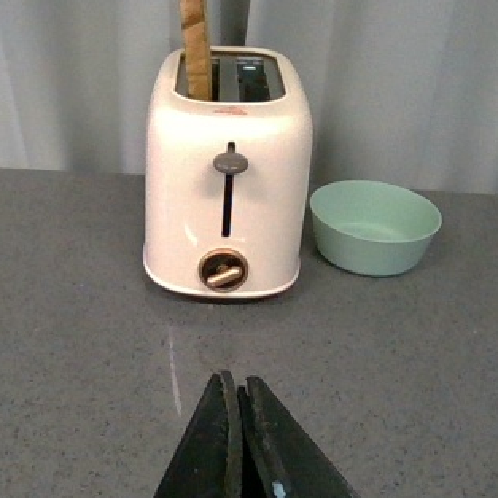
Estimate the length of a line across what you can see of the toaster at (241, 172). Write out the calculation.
Real size ~ 12.3 cm
Opposite edges: (147, 169), (308, 175)
Size in the image = sqrt((308 - 147)**2 + (175 - 169)**2) = 161 px
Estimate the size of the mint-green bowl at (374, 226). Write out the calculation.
Real size ~ 11.6 cm
Opposite edges: (314, 228), (438, 228)
Size in the image = 438 - 314 = 124 px
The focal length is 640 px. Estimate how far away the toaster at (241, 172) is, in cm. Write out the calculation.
Depth = focal length * real size / size in the image = 640 * 12.3 / 161 = 48.9 cm
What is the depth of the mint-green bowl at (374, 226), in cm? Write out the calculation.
Depth = focal length * real size / size in the image = 640 * 11.6 / 124 = 59.9 cm
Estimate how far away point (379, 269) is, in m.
0.570
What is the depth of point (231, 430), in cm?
8.3
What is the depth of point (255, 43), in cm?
64.8
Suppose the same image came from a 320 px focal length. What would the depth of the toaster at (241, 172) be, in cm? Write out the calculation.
Depth = focal length * real size / size in the image = 320 * 12.3 / 161 = 24.4 cm
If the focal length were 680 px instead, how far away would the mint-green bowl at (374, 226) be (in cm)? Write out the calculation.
Depth = focal length * real size / size in the image = 680 * 11.6 / 124 = 63.6 cm
